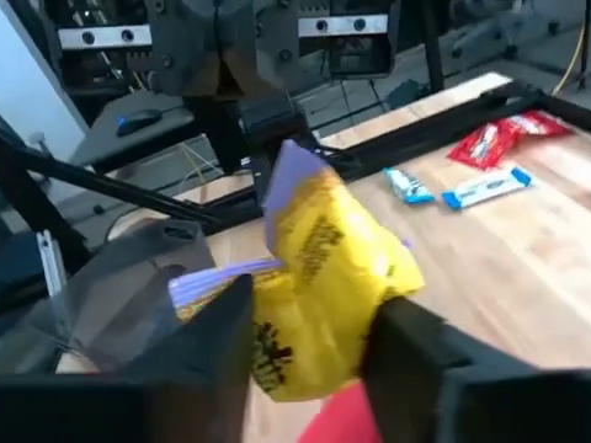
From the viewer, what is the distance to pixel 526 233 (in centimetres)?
42.2

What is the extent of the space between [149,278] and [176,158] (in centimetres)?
274.0

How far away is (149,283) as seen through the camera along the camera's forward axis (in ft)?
1.818

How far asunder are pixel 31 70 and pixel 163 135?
2619 mm

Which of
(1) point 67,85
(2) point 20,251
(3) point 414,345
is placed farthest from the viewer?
(2) point 20,251

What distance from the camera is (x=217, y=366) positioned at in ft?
0.196

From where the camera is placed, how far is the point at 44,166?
51.8cm

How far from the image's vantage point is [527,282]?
14.78 inches

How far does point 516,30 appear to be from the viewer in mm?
3027

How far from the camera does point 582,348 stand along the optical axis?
314 mm

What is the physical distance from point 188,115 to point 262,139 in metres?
0.533

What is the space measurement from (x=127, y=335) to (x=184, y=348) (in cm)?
38.5

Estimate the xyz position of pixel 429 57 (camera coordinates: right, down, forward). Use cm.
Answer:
(84.4, -104.6, 258.6)

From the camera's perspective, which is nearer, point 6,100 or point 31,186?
point 31,186

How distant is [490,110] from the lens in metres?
0.617

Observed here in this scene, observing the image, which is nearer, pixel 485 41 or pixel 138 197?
pixel 138 197

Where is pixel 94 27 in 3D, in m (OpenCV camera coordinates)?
(-0.102, -0.098, 0.194)

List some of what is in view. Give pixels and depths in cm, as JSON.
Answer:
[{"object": "yellow candy", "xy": [329, 277], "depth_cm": 8.8}]
